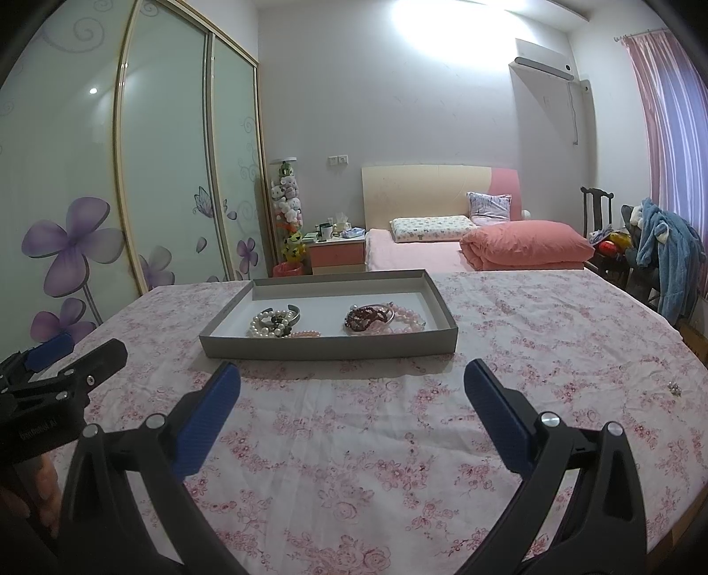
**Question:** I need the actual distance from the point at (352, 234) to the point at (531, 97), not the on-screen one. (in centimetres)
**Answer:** Somewhere around 236.3 cm.

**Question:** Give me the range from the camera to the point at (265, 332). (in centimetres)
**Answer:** Maybe 37.6 cm.

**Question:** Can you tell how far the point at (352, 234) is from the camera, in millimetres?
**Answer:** I'd say 2180 mm.

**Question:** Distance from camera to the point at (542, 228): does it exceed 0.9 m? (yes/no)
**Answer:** Yes

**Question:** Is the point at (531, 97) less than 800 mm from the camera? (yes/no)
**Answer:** No

